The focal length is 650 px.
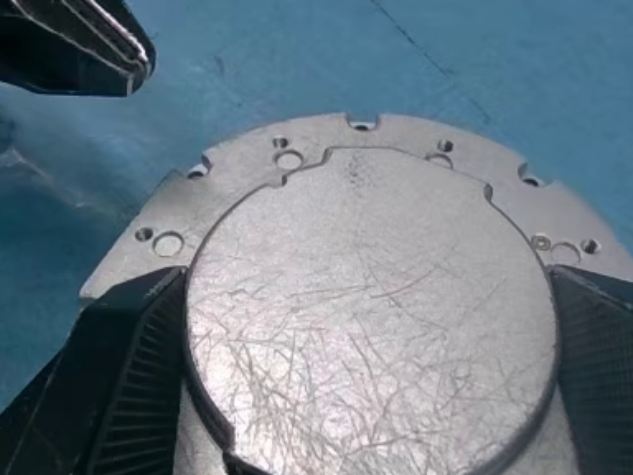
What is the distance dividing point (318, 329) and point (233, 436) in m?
0.02

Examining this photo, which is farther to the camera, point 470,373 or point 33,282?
point 33,282

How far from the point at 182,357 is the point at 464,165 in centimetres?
6.1

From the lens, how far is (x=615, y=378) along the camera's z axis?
0.08 m

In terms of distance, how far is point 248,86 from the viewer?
17.1 centimetres

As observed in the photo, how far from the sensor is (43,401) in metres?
0.07

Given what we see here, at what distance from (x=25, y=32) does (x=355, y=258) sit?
60 millimetres

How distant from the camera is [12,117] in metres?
0.15

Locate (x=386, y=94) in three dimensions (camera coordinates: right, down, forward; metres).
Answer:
(0.018, -0.038, 0.172)

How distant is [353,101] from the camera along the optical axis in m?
0.17

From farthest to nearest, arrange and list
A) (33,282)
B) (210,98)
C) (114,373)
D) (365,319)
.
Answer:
(210,98) → (33,282) → (365,319) → (114,373)

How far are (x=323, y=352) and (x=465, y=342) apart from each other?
0.02 metres

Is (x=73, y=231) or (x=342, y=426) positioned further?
(x=73, y=231)

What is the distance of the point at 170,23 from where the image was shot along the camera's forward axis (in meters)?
0.18

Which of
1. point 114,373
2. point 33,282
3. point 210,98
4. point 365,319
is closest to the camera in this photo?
point 114,373

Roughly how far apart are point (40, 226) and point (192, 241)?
0.05 m

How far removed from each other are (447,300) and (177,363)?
40 millimetres

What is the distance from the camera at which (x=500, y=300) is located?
96mm

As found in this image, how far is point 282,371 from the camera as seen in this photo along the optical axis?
90 millimetres

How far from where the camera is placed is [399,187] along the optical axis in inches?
4.28

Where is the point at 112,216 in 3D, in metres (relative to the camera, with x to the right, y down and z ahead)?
(-0.047, -0.005, 0.147)

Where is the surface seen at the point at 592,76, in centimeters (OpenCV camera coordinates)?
(7.5, -4.4, 17.9)

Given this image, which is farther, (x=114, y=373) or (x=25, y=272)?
(x=25, y=272)
